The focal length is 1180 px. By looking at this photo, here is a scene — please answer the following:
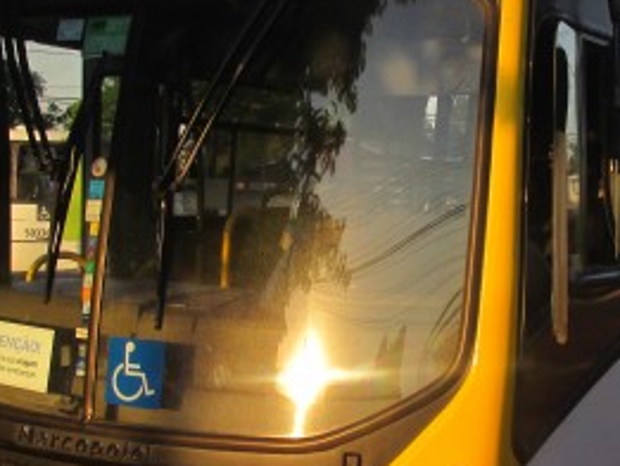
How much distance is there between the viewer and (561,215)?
3.38 metres

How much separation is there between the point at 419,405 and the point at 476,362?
0.64ft

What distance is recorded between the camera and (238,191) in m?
3.61

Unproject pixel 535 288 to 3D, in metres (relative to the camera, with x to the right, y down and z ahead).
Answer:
(0.65, 0.16, 3.37)

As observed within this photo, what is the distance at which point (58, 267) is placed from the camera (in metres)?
3.85

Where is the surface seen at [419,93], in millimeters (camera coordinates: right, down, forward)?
(318, -401, 3427)

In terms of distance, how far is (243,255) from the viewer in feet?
11.7

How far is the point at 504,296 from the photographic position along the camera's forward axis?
323 cm

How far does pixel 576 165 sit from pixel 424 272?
2.36ft

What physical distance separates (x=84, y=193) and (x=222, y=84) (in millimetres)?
604

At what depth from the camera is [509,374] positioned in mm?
3196

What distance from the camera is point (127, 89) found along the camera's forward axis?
3.77m

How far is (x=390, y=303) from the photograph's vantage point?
332cm

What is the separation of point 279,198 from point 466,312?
2.26 feet

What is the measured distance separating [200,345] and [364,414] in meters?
0.56

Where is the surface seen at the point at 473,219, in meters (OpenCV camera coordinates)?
(0.46, -0.04, 3.28)

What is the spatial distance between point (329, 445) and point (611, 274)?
1279mm

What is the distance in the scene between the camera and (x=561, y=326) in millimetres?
3447
